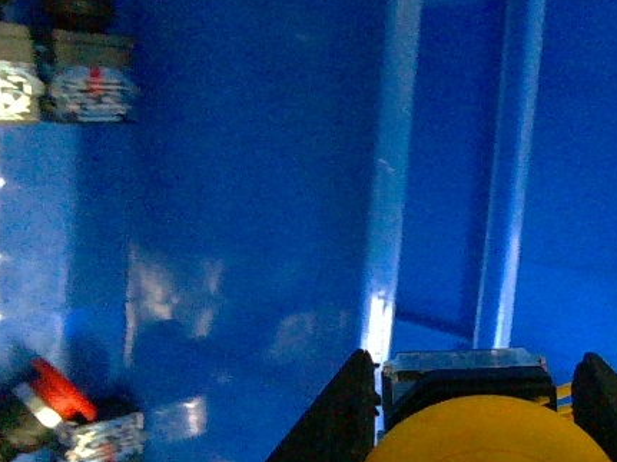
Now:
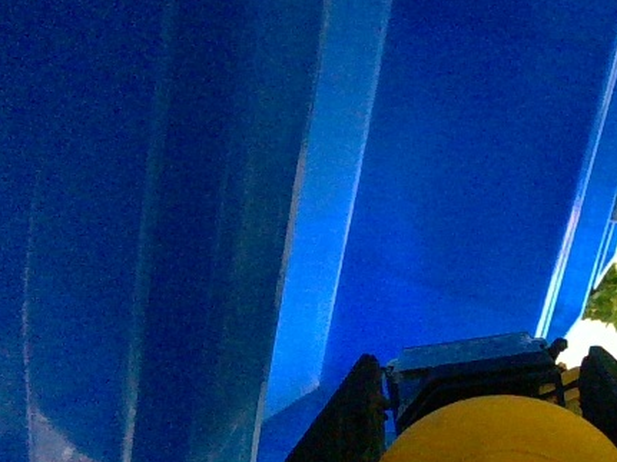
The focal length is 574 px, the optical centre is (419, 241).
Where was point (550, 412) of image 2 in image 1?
on the gripper
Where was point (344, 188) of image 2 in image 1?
hidden
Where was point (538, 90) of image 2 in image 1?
out of view
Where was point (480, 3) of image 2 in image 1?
[572, 77]
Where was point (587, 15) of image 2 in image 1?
out of view
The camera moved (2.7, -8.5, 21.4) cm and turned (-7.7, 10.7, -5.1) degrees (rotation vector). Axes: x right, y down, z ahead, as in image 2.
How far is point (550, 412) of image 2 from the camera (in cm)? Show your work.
In image 1: it moves with the camera, so can't triangulate
Depth by eye: about 7.5 cm
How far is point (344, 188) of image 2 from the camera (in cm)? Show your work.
In image 1: hidden, so can't triangulate
Depth by eye: about 39.5 cm
